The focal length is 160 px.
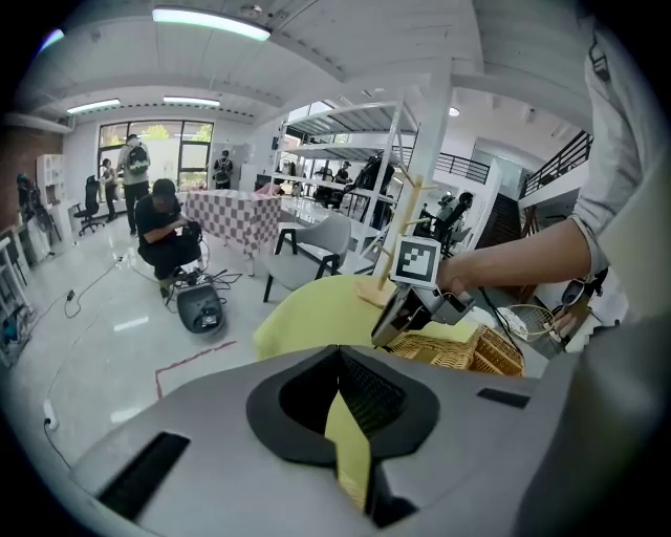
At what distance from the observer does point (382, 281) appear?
466 millimetres

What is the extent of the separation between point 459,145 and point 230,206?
8516 mm

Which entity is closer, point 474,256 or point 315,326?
point 474,256

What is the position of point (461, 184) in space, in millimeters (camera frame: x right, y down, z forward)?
(5192, -3519, 5123)

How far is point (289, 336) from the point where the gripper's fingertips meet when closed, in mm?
197

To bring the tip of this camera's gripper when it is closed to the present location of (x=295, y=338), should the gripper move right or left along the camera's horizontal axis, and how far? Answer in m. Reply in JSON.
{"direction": "left", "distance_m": 0.084}

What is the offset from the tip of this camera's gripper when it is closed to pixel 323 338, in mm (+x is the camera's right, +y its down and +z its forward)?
(-34, 81, 177)

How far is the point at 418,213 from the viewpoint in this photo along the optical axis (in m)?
1.612

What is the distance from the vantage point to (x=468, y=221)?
159.03 inches

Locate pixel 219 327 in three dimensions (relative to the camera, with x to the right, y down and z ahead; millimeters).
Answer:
(-824, 418, 923)

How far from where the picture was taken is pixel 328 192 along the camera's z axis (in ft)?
11.433

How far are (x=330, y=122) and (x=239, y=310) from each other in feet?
8.023

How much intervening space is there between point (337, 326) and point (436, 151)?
6.319ft

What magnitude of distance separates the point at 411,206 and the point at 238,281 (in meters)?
1.598

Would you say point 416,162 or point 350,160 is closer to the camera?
point 416,162

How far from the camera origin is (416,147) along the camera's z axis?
1296mm

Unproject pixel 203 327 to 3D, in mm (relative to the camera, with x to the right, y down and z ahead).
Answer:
(-909, 407, 855)

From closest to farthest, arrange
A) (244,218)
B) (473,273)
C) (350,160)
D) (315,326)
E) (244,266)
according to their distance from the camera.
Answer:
1. (473,273)
2. (315,326)
3. (244,218)
4. (244,266)
5. (350,160)

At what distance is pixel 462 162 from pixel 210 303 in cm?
881.9

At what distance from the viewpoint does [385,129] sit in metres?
1.535

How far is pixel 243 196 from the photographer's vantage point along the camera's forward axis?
51.34 inches

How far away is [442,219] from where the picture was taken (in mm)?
1661

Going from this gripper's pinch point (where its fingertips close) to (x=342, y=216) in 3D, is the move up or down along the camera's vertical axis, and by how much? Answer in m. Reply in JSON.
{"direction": "up", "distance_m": 0.428}

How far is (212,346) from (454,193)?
321.56 inches

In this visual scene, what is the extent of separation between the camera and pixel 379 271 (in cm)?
192.3

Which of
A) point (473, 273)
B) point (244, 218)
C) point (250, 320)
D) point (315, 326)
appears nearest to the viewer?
point (473, 273)
